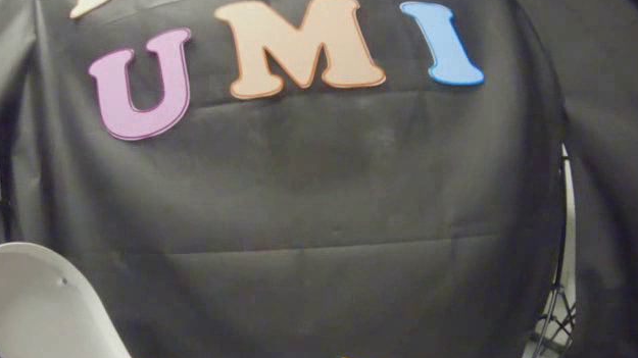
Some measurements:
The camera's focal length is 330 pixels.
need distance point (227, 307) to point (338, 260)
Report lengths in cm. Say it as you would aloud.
thirty centimetres
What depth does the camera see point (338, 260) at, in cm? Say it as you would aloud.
seventy-three centimetres
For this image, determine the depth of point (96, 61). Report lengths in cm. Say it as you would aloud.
eighty-one centimetres
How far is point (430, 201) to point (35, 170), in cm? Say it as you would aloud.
one hundred five centimetres
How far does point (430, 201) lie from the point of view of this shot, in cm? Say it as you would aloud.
seventy-six centimetres
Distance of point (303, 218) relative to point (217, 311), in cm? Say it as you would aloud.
thirty-three centimetres
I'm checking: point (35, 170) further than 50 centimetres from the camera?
yes
